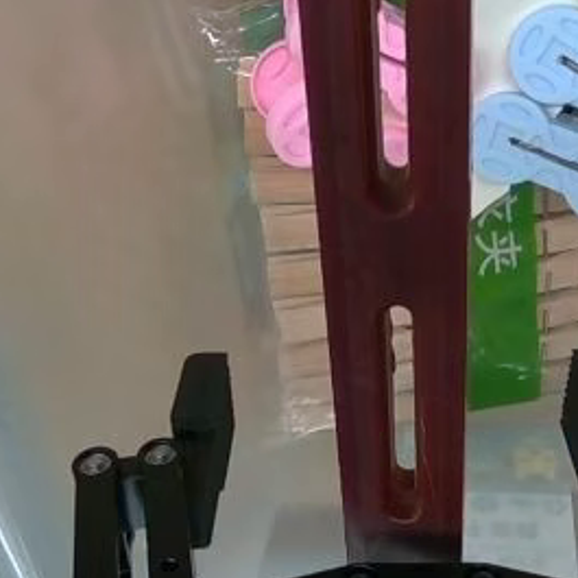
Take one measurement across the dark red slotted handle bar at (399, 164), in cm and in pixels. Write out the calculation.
True size ≈ 1.7 cm
Opposite edges: (315, 164), (467, 164)
Apparent size = 467 − 315 = 152 px
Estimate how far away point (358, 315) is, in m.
0.108
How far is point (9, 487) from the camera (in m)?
0.183
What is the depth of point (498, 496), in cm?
27.8
